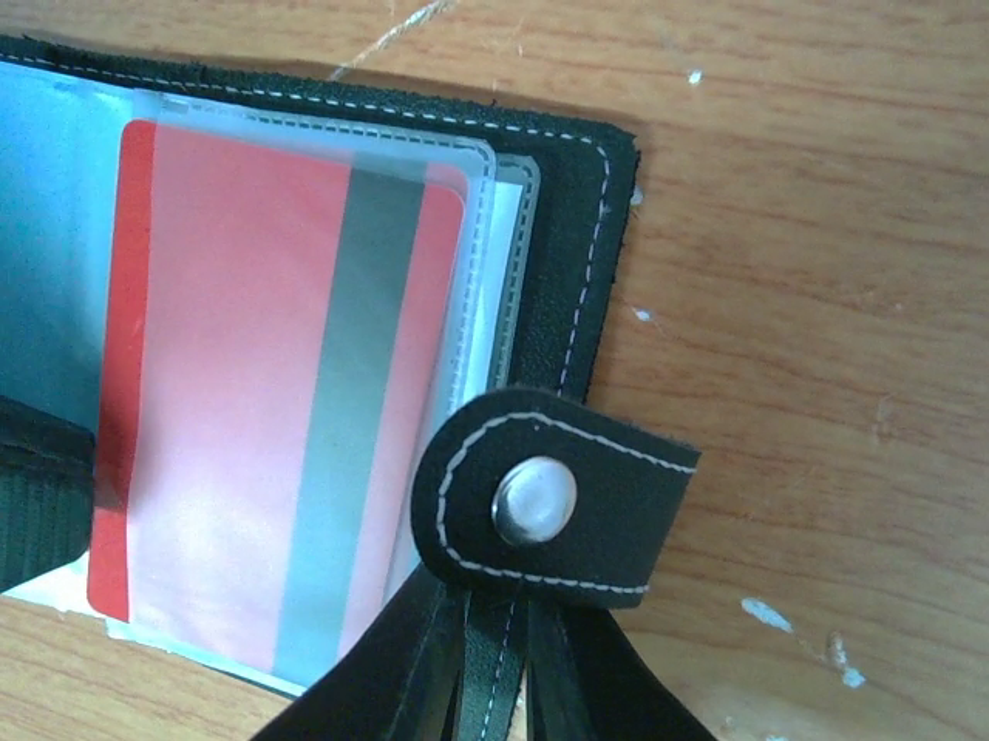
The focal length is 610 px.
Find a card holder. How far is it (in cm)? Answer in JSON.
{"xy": [204, 215], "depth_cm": 9.0}
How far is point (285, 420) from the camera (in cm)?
9.2
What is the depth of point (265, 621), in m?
0.100
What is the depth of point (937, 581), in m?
0.083
